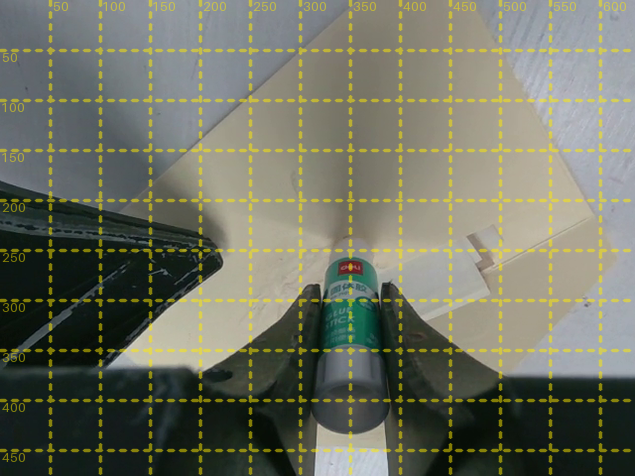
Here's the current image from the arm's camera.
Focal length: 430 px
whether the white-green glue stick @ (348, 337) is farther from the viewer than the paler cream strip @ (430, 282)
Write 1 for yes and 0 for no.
0
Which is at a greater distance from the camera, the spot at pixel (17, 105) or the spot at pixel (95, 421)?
The spot at pixel (17, 105) is farther.
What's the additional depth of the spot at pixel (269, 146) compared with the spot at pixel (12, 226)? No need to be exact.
4 cm behind.
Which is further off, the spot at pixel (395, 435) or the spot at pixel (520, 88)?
The spot at pixel (520, 88) lies farther out.
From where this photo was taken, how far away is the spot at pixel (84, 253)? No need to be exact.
Its depth is about 14 cm.
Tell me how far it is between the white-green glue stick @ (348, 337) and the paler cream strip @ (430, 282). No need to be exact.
That's roughly 7 cm.
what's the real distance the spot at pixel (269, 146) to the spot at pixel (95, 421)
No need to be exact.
I get 14 cm.
